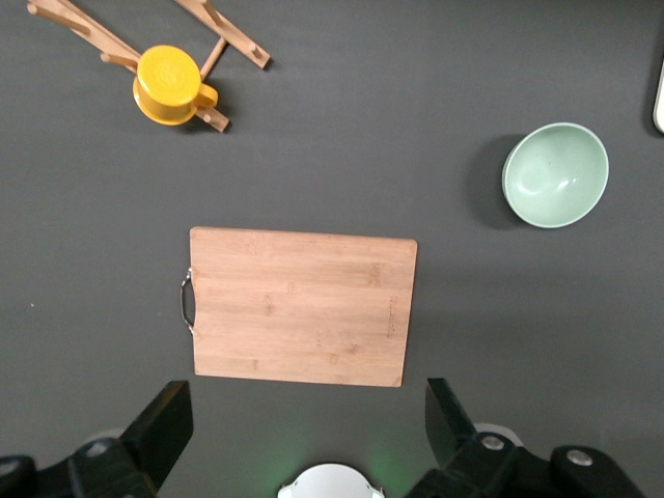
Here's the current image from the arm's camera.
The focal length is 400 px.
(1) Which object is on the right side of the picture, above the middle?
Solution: It is a pale green bowl.
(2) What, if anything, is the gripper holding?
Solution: The gripper isn't holding anything.
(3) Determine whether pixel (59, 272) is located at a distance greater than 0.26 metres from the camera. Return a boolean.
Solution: True
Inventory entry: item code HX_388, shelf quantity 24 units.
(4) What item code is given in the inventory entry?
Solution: HX_388
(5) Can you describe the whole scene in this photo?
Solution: Several kitchen items are spread out on a dark grey surface, seen from above. There is a wooden board with a metal handle, a pale green bowl, and a yellow mug on a wooden rack with pegs. Black robotic parts and a white rounded object show along the bottom edge.
